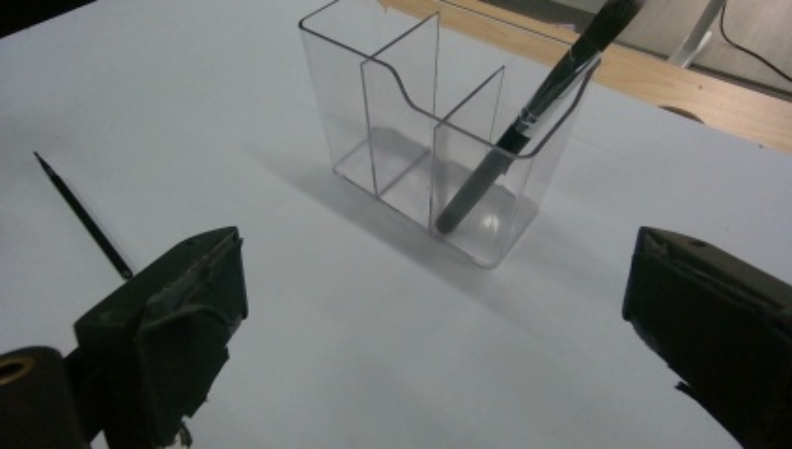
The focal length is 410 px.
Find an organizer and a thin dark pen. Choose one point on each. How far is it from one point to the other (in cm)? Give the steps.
Organizer: pixel (413, 131), depth ≈ 18.5 cm
Thin dark pen: pixel (81, 212), depth ≈ 25.8 cm
Difference across the image ≈ 21.2 cm
Depth difference = 25.8 - 18.5 = 7.3 cm
Straight-line distance = sqrt(difference across the image^2 + depth difference^2) = sqrt(21.2^2 + 7.3^2) = 22.4 cm
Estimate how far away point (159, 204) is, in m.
0.262
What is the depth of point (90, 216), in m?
0.259
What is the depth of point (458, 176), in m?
0.186
